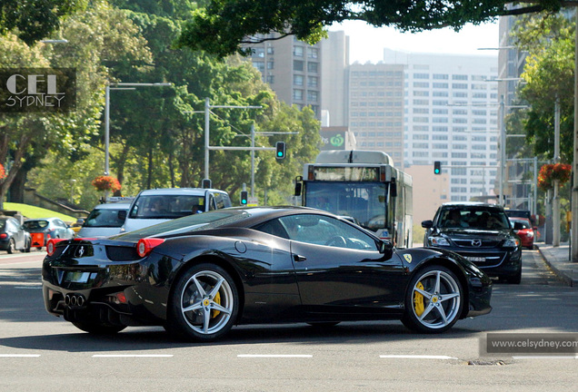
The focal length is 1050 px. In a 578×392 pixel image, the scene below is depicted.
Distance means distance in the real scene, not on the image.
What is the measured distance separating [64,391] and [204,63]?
187ft

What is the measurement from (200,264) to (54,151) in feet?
130

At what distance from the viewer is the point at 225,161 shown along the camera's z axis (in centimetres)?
6750

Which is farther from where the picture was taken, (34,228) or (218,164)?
(218,164)

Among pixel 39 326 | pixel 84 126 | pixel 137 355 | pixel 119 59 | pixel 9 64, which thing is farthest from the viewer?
pixel 119 59

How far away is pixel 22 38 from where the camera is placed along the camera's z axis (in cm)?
2533

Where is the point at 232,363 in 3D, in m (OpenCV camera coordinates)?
(-0.43, 1.28, 8.02)

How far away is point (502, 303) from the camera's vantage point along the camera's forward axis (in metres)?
15.0

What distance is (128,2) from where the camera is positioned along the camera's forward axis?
63.7 meters

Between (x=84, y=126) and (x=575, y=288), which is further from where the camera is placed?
(x=84, y=126)

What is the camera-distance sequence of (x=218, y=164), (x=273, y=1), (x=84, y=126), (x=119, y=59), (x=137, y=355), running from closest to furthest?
(x=137, y=355), (x=273, y=1), (x=84, y=126), (x=119, y=59), (x=218, y=164)

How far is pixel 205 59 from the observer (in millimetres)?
62688

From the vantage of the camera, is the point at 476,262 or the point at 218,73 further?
the point at 218,73

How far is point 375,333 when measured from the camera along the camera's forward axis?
1039cm

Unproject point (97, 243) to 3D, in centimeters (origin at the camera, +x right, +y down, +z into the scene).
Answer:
(-169, 42, 926)

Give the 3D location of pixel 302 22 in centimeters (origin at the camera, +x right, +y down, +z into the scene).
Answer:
(29, -382, 2302)

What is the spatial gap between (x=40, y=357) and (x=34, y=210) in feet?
199

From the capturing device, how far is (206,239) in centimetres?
923

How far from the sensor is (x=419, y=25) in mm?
21031

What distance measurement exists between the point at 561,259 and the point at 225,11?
45.0ft

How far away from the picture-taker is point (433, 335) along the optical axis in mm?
10180

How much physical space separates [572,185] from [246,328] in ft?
64.1

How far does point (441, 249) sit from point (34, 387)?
198 inches
